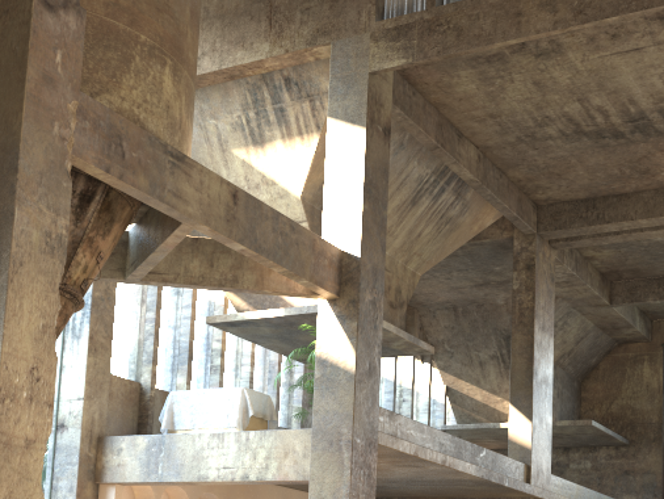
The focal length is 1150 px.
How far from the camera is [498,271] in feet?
81.0

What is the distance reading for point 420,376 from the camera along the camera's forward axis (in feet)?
92.4

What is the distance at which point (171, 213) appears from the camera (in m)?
12.4

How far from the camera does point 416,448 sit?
16355mm

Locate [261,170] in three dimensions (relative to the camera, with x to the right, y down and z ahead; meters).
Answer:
(-1.09, -1.20, 18.15)

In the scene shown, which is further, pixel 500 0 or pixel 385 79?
pixel 385 79

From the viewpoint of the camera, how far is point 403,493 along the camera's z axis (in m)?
21.2

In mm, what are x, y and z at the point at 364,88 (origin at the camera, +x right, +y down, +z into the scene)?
(410, -2115, 16138)

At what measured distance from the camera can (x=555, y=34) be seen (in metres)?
16.3

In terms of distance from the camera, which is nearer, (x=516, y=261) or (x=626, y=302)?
(x=516, y=261)

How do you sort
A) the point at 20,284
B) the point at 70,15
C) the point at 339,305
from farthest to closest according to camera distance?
1. the point at 339,305
2. the point at 70,15
3. the point at 20,284

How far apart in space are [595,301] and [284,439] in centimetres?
1288

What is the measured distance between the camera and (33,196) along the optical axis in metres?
9.11

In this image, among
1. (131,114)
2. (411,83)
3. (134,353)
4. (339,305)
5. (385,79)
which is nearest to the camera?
(131,114)

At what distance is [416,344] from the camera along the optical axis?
64.9 feet

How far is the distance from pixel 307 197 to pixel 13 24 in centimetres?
900

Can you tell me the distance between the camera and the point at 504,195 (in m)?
21.0

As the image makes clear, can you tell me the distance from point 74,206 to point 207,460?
5.28 m

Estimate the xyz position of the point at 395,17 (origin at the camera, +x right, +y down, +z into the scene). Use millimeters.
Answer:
(819, -3031, 16215)

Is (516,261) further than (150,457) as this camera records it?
Yes

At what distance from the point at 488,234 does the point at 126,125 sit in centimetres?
1220

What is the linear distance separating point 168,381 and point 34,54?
1886 inches

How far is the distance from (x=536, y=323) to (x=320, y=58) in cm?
742
